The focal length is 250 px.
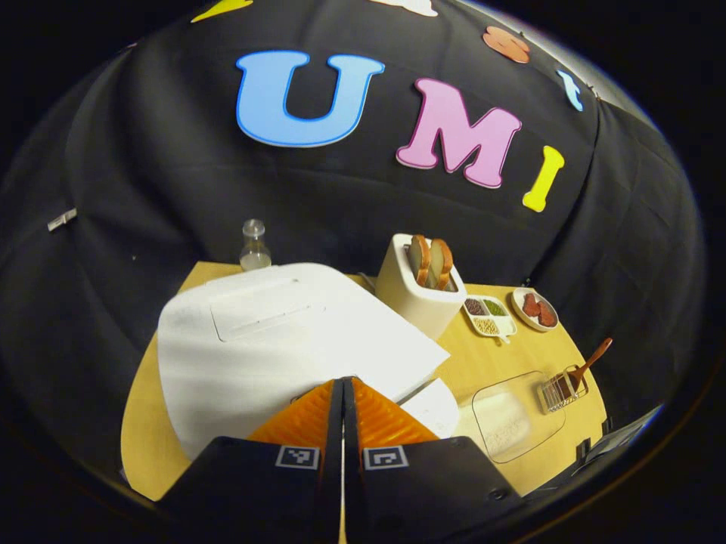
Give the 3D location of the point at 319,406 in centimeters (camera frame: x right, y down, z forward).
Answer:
(-2.0, 7.6, 10.2)

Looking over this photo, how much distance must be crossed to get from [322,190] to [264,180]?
137mm

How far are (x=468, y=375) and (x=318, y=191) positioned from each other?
1.866ft

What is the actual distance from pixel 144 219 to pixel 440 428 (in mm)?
753

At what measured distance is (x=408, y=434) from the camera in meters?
0.077

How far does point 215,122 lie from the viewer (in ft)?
1.134

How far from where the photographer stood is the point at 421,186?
571mm

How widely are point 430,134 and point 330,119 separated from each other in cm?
23.9

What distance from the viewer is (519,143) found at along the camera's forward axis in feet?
1.680

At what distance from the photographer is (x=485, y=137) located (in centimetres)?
49.6

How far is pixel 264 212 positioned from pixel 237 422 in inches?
20.38

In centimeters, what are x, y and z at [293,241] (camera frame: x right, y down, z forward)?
(-17.6, -9.0, 59.7)

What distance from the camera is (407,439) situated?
7.3 centimetres

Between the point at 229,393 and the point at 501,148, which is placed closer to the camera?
the point at 229,393

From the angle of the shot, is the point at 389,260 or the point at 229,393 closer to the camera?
the point at 229,393

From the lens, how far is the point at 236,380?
145 millimetres

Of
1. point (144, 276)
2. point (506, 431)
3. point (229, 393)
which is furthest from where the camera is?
point (144, 276)

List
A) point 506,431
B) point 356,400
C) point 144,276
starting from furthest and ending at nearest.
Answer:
point 144,276
point 506,431
point 356,400

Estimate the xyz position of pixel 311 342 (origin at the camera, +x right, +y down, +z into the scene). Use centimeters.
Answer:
(-4.3, 6.9, 19.6)

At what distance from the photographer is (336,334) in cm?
21.0

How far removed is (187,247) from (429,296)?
60.3cm

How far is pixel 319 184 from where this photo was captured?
1.693 feet

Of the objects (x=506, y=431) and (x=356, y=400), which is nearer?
(x=356, y=400)
